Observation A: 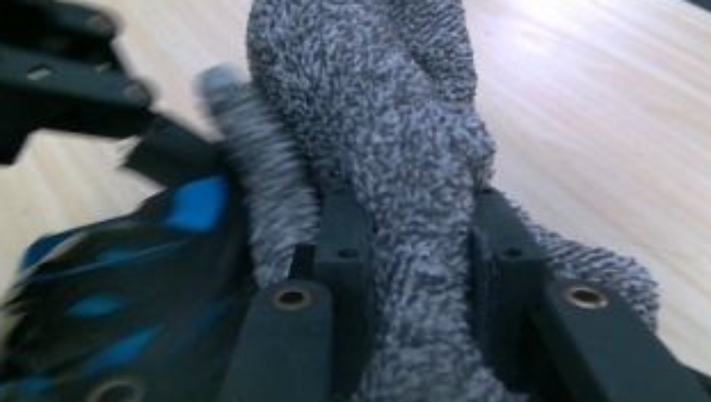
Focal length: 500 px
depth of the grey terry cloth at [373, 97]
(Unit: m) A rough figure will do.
About 0.10m from the camera.
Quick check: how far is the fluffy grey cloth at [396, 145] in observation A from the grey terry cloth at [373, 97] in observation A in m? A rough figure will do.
0.01m or so.
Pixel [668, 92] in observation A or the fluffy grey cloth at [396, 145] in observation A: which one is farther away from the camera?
Pixel [668, 92] in observation A is further.
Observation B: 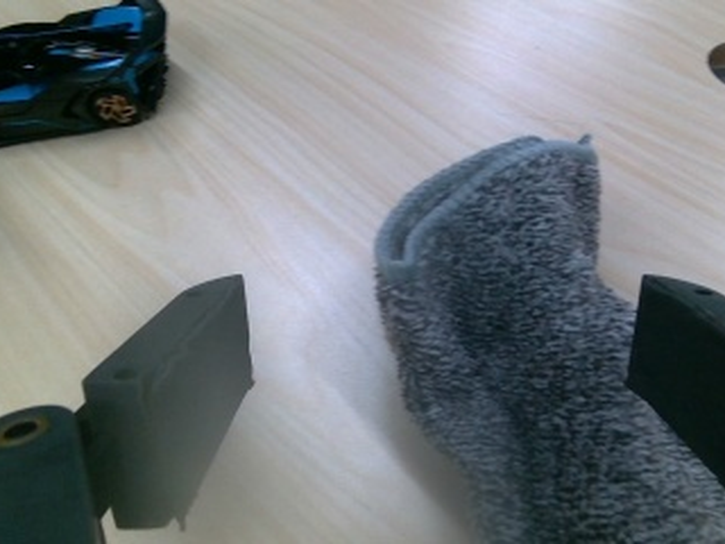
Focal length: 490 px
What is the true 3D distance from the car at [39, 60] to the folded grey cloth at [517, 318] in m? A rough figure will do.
Somewhere around 0.25m.
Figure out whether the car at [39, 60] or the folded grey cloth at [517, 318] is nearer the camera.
The folded grey cloth is in front.
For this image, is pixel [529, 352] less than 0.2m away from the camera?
yes
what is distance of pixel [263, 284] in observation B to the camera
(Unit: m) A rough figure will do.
Roughly 0.20m from the viewpoint.
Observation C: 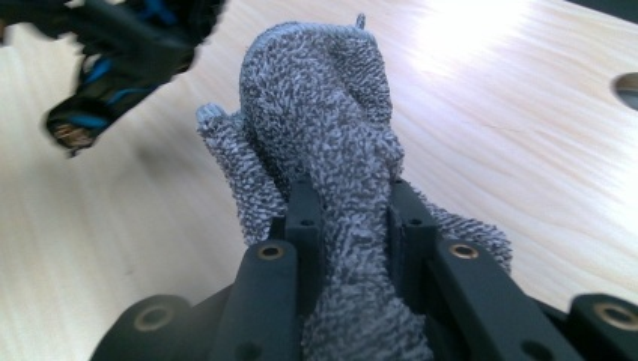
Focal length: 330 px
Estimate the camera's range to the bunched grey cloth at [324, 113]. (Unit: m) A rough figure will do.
0.10m or so.
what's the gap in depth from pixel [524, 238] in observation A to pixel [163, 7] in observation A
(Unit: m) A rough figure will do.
Just about 0.29m.
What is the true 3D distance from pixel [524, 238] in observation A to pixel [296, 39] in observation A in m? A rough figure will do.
My estimate is 0.06m.
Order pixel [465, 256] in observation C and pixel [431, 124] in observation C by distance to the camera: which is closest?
Pixel [465, 256] in observation C is the nearer one.
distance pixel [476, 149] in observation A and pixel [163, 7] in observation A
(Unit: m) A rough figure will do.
That's roughly 0.35m.
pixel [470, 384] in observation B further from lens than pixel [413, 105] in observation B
no
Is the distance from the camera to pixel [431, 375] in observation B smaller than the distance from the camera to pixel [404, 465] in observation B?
yes
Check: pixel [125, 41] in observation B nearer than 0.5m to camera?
yes
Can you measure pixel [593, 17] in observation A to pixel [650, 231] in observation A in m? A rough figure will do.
About 0.17m, straight-line.
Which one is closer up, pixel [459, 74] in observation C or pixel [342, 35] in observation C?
Should be pixel [342, 35] in observation C.
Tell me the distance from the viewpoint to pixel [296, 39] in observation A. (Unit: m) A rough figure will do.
0.11m, roughly.
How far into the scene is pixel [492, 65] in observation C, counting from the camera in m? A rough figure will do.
Its depth is about 0.28m.
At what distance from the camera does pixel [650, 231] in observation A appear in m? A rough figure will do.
0.24m.
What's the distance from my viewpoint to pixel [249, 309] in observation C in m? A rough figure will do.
Close to 0.05m.
